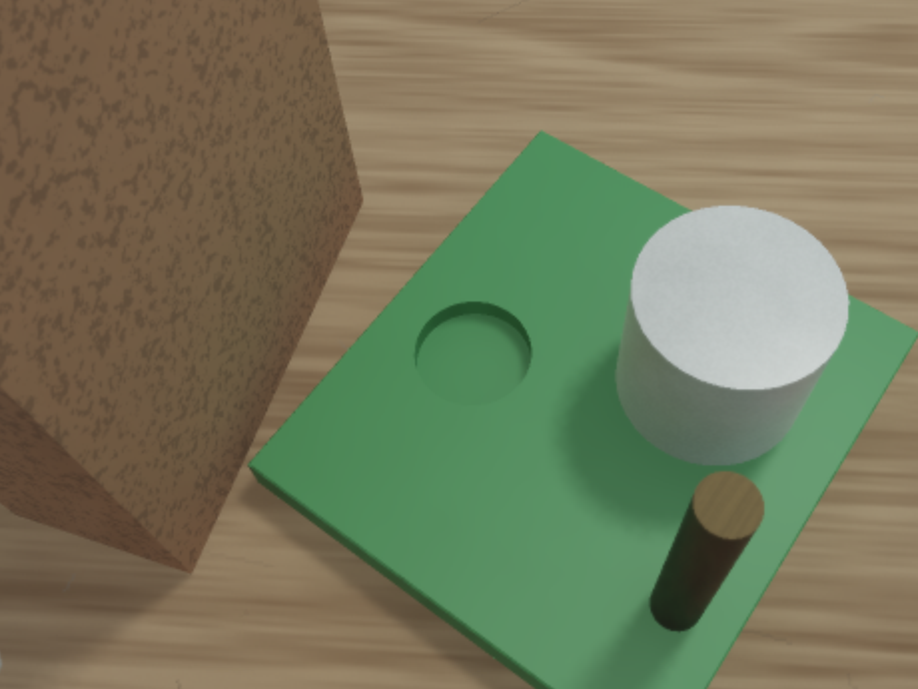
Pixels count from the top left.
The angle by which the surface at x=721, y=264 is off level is 0°.
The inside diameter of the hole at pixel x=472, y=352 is 3 cm.
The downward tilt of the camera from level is 62°.
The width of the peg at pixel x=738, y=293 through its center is 4 cm.
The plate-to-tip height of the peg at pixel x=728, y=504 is 6 cm.
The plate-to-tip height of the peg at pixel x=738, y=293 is 4 cm.
